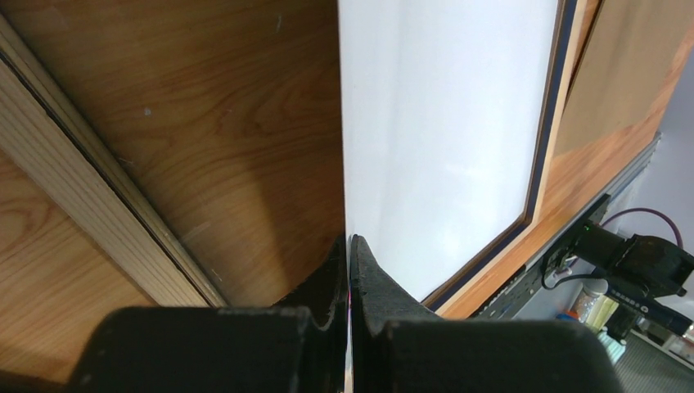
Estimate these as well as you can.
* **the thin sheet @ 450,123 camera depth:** 9.4in
